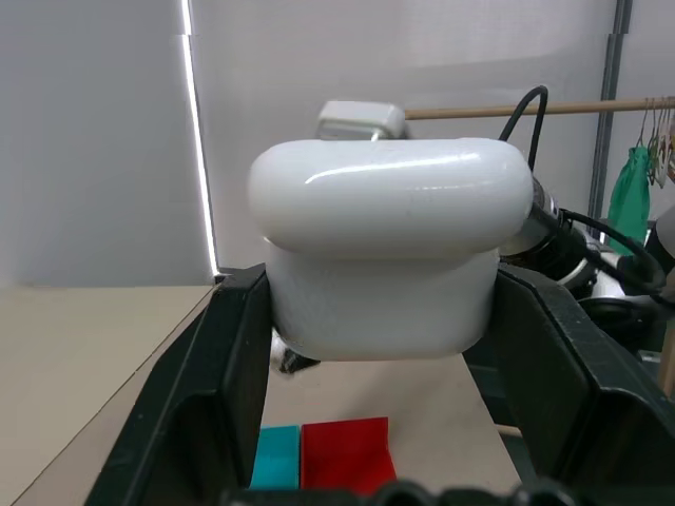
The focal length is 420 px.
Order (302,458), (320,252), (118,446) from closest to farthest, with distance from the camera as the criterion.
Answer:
(118,446)
(320,252)
(302,458)

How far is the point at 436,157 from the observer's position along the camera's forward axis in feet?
0.24

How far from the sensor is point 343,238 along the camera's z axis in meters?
0.07

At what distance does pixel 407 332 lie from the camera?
0.09 metres

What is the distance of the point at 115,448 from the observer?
0.06 meters

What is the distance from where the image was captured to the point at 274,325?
9.4 centimetres

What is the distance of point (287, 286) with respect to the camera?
0.285ft

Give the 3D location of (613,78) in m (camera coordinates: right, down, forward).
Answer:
(0.693, -0.445, 1.026)

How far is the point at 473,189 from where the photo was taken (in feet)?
0.23

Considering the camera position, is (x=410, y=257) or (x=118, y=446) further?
(x=410, y=257)

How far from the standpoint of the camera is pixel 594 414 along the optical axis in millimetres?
60

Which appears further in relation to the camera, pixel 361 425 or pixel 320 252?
pixel 361 425

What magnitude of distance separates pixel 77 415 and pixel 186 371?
0.44 metres

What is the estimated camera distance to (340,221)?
0.07m

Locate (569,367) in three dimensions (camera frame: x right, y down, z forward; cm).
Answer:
(3.5, 1.7, 6.3)

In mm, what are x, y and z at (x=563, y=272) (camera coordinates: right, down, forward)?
(173, 13, 314)

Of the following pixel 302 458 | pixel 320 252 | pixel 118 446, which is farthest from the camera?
pixel 302 458

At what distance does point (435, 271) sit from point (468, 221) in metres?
0.01

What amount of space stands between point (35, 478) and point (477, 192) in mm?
418

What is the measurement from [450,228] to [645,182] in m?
1.20

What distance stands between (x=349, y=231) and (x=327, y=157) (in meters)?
0.01

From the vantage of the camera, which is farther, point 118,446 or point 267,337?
point 267,337

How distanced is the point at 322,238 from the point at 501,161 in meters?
0.04
